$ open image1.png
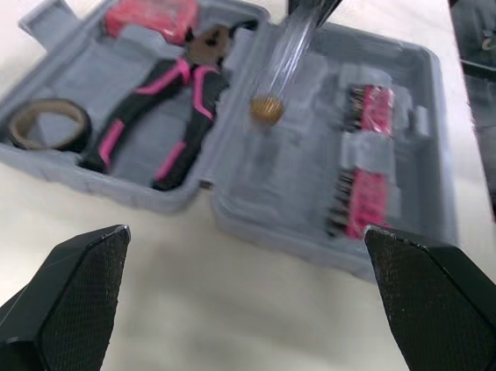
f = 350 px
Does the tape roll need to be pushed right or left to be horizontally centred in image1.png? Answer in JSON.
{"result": "right"}
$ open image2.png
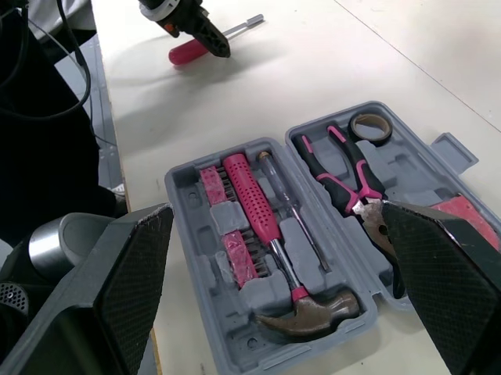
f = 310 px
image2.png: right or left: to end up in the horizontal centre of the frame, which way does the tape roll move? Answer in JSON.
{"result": "left"}
